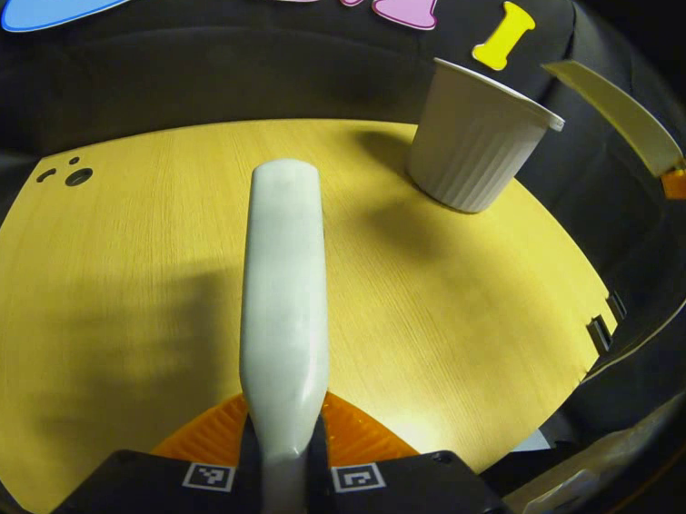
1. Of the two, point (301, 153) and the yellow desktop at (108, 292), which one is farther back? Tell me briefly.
Point (301, 153).
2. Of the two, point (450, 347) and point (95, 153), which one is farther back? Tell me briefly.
Point (95, 153).
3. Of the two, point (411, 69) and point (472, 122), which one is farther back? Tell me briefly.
Point (411, 69).
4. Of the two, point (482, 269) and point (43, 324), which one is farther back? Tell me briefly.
Point (482, 269).
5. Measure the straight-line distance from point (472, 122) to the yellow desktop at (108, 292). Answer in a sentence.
That's roughly 49.5 cm.
